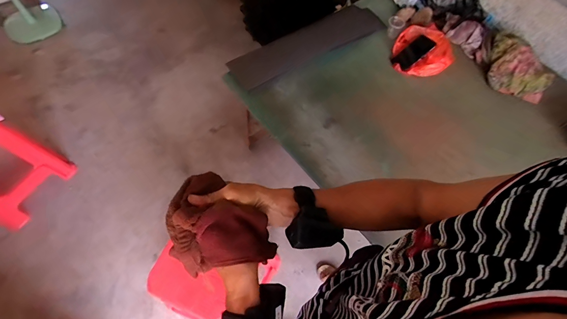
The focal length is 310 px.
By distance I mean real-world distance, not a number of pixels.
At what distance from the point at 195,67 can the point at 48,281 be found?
3.812 ft

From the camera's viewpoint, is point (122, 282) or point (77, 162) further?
point (77, 162)

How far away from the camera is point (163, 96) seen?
161.9cm

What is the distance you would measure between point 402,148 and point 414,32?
1.400 ft

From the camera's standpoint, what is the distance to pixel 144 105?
64.49 inches

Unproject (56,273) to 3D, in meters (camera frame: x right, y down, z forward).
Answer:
(-0.942, 0.473, 1.291)

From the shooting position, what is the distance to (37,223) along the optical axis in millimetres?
1348

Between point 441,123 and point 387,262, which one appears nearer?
point 387,262

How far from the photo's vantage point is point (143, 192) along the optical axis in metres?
1.469

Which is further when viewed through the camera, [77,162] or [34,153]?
[77,162]

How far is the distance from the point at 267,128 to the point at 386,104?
1.399 ft

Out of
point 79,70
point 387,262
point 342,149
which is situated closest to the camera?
point 387,262

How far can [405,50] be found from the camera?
6.633 ft

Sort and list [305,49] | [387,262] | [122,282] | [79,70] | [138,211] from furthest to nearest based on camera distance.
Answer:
[79,70] → [138,211] → [122,282] → [305,49] → [387,262]

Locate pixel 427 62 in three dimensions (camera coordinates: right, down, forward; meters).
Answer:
(0.511, -0.345, 1.105)

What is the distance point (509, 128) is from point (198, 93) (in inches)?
53.66

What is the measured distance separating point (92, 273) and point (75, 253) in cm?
12.5

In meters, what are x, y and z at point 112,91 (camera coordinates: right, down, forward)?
(-0.920, -0.366, 1.675)

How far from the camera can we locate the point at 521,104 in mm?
1110

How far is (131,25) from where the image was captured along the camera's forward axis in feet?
6.264

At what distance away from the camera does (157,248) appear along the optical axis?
1372 mm

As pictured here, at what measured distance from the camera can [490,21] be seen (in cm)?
117.4

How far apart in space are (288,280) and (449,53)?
3.522 feet
